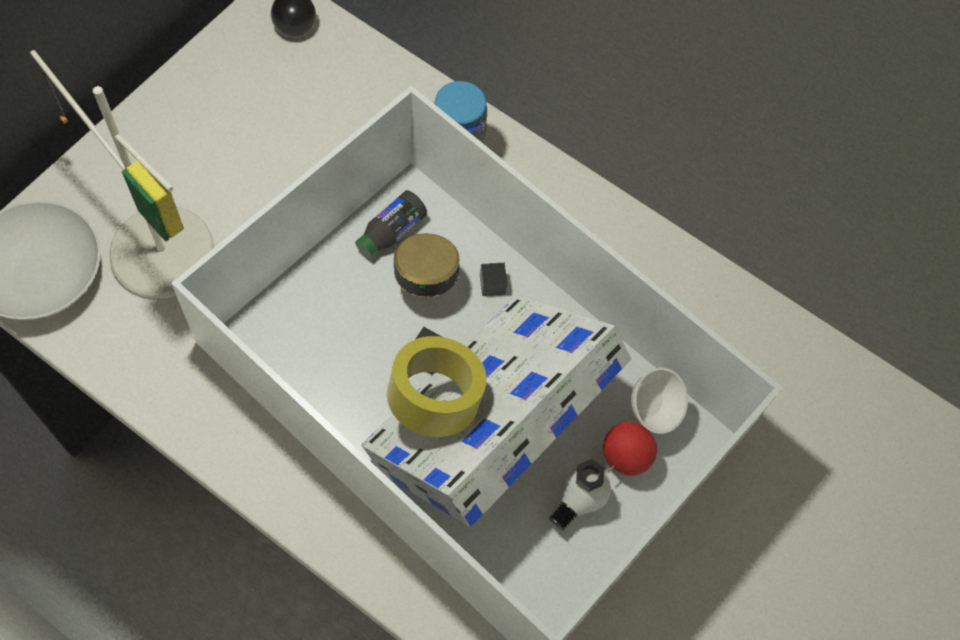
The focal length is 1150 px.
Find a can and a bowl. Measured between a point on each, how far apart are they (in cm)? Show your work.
Can: at (426, 265), depth ≈ 146.2 cm
Bowl: at (659, 400), depth ≈ 145.0 cm
Gap in the image plane ≈ 34.2 cm
Depth gap = 146.2 - 145.0 = 1.2 cm
Distance = sqrt(gap in the image plane^2 + depth gap^2) = sqrt(34.2^2 + 1.2^2) = 34.2 cm
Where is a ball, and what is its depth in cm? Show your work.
Pixel: (293, 17)
Edge pixels: (271, 19), (315, 19)
Apparent span = 315 - 271 = 44 px
True span ≈ 6.3 cm
Depth = focal length * true span / apparent span = 1150 * 6.3 / 44 = 164.7 cm
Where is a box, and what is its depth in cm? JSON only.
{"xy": [513, 409], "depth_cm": 131.6}
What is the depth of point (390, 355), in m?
1.49
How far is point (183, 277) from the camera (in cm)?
134.0
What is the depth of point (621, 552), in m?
1.40
